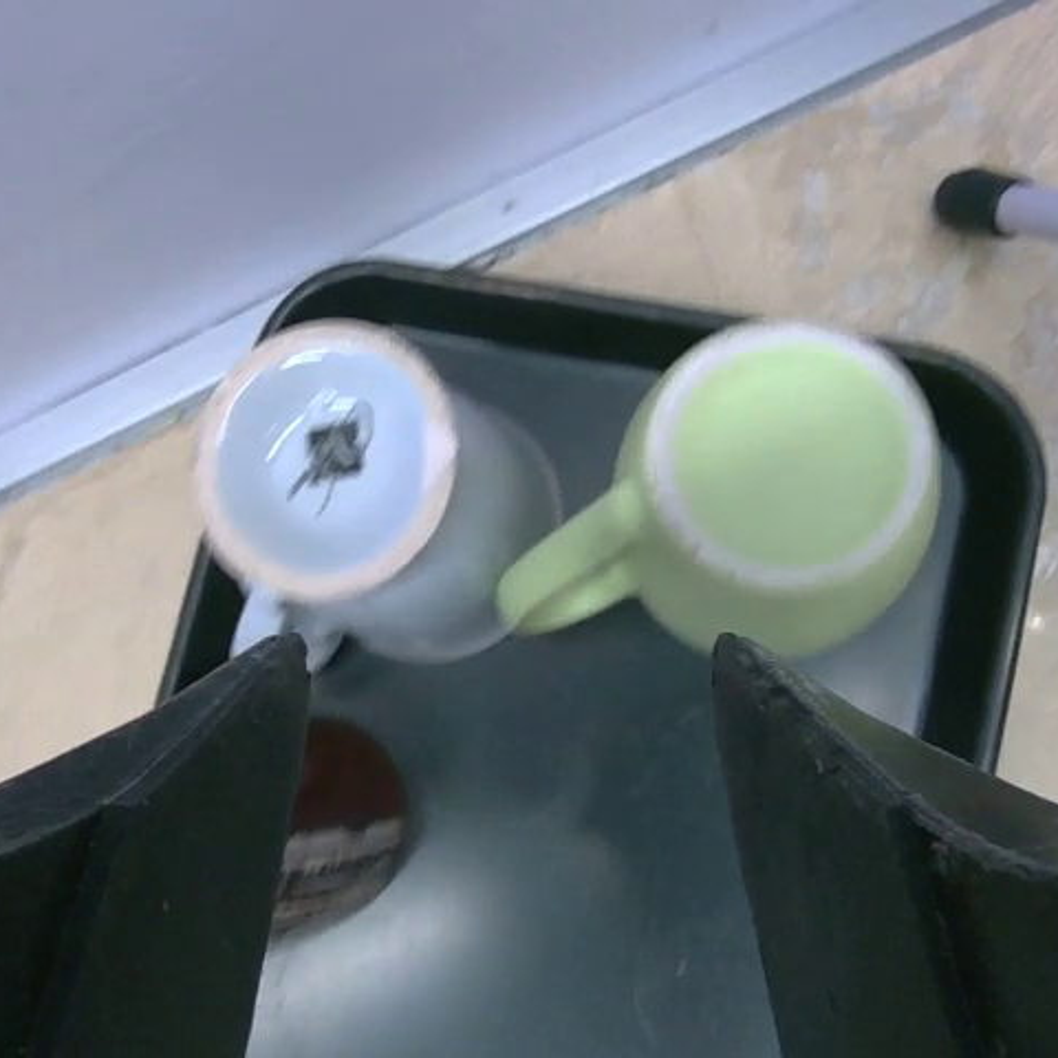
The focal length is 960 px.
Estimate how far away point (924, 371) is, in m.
0.272
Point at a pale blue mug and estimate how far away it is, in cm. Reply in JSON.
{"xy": [329, 470], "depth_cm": 23.0}
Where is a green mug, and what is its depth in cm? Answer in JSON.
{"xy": [790, 486], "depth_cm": 19.6}
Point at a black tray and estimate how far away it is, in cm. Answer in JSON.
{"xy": [988, 530], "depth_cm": 27.7}
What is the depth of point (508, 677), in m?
0.303
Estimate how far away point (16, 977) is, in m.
0.065
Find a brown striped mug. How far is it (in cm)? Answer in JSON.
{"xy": [338, 849], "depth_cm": 25.7}
